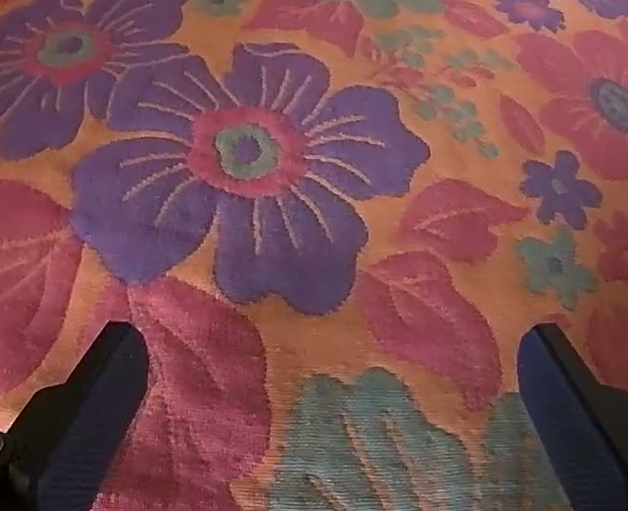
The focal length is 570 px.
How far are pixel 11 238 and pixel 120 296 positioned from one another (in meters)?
0.040

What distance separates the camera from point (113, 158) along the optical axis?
16.9 centimetres

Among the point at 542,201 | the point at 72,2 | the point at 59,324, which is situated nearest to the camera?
the point at 59,324

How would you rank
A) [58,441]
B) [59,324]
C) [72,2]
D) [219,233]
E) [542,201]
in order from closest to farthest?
[58,441] → [59,324] → [219,233] → [542,201] → [72,2]

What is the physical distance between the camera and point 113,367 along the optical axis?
0.321 ft

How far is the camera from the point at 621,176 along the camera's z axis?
0.189 meters

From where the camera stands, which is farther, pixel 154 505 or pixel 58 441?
pixel 154 505

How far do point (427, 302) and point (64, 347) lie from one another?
9.5cm

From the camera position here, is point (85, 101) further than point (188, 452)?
Yes

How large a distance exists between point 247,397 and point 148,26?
0.158m

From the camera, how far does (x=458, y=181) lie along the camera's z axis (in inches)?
7.04

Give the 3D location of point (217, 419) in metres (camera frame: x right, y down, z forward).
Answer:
(-0.022, 0.038, 0.128)

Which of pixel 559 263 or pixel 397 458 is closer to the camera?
pixel 397 458

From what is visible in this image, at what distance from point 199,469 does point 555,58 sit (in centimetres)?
21.9

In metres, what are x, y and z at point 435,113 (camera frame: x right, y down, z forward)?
(0.044, -0.050, 0.197)

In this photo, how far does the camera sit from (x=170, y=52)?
0.663 ft

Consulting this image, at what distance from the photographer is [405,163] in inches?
7.10

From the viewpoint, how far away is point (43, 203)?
0.513ft

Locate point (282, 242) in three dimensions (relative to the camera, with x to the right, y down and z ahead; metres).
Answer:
(-0.009, -0.004, 0.158)

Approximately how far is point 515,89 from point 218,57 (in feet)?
0.386

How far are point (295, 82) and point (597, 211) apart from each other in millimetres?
116

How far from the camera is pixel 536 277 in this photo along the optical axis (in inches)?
6.29

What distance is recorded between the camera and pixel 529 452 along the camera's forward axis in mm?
129
